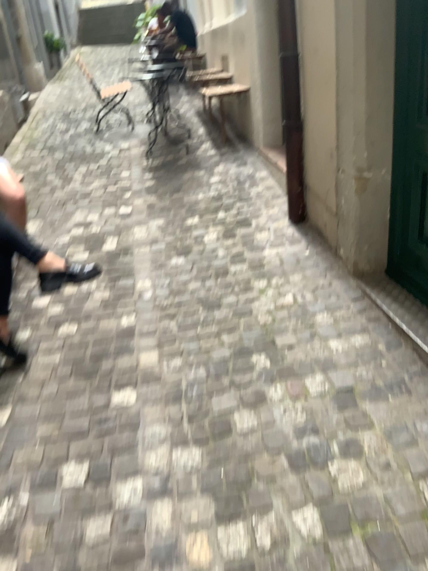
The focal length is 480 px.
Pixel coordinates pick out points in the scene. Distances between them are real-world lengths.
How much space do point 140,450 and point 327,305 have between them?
44.2 inches

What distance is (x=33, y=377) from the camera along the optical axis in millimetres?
2057

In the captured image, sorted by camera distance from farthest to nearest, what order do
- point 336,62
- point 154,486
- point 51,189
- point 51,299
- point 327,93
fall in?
point 51,189
point 51,299
point 327,93
point 336,62
point 154,486

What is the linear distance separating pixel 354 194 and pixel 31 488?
1857 mm

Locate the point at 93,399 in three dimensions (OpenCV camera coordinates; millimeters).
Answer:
(-480, 482, 1922)

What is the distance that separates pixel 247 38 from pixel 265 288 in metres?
2.75

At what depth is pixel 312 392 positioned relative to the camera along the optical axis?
6.03 ft

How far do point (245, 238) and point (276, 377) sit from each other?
1.22m

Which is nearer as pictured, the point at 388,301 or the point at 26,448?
the point at 26,448

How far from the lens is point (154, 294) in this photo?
101 inches

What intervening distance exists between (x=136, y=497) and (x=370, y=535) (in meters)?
0.72

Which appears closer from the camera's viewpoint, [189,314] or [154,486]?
[154,486]

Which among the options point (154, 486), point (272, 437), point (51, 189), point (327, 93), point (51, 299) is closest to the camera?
point (154, 486)

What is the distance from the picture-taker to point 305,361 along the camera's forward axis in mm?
1993

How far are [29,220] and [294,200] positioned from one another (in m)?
1.97

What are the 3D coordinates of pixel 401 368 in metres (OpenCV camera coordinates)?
(0.74, 0.35, 1.88)

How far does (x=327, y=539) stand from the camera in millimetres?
1351

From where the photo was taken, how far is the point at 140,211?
140 inches

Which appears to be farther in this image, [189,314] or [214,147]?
[214,147]

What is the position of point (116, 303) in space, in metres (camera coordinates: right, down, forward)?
(-0.51, 0.13, 2.52)

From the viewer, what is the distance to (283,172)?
11.9 feet

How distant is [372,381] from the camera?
185cm

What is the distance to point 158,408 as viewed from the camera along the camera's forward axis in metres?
1.86
